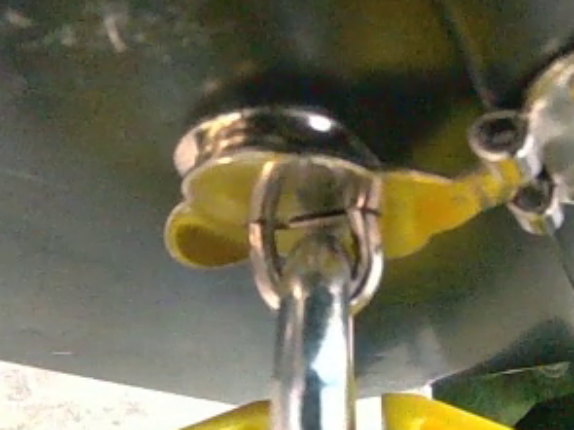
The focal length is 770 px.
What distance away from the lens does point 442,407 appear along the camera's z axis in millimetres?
86

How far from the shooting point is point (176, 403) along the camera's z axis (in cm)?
24.1

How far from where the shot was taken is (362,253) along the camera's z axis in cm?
7.4

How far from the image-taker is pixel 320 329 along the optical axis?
0.067 m

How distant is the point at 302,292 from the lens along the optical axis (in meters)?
0.069

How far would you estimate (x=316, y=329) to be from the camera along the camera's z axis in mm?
67

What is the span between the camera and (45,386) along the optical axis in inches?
7.55

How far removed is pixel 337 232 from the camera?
7.5cm
